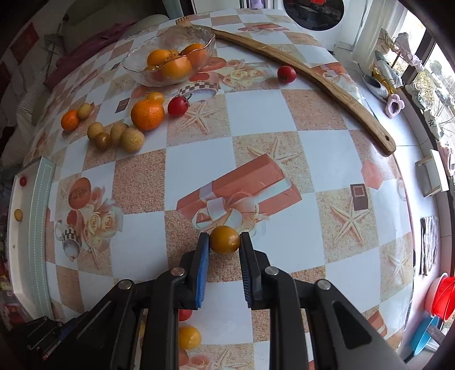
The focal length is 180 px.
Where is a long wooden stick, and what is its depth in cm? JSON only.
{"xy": [327, 88], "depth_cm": 15.3}
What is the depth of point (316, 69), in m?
0.17
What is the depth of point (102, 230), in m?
0.15
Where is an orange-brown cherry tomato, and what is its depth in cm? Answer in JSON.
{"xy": [224, 240], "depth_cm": 10.9}
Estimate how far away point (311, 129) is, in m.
0.15
